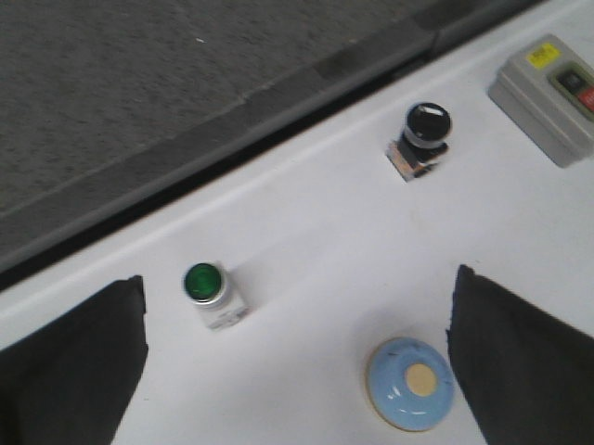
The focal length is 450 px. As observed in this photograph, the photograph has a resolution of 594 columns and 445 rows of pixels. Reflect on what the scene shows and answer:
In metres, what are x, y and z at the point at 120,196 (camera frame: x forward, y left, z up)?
(0.318, 0.124, 0.004)

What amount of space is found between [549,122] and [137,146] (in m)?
0.332

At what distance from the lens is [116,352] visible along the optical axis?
8.9 cm

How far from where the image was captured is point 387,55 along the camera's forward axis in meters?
0.364

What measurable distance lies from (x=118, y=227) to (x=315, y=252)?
0.158m

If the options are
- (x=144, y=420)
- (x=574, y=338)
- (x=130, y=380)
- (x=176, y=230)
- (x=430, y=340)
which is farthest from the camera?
(x=176, y=230)

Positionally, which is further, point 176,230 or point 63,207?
point 176,230

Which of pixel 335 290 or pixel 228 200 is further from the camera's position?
pixel 228 200

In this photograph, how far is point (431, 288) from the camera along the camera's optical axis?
35.6 cm

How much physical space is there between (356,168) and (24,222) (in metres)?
0.251

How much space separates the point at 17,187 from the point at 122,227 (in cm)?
9.7

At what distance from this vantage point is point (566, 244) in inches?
14.80

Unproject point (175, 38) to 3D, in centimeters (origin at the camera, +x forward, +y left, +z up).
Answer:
(33.1, 8.8, 11.8)

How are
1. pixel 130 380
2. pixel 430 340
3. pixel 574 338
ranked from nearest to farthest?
1. pixel 574 338
2. pixel 130 380
3. pixel 430 340

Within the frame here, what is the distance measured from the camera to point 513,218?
38.4 cm

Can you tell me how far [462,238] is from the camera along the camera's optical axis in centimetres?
37.5

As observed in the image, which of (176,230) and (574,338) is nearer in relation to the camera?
(574,338)

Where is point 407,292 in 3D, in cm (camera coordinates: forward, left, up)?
(35.4, -8.6, -7.0)

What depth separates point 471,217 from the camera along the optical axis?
38.3 cm

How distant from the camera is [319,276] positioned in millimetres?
357

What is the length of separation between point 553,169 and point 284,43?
0.261m

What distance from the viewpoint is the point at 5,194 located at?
0.275 m

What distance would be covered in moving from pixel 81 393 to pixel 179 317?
0.274 metres
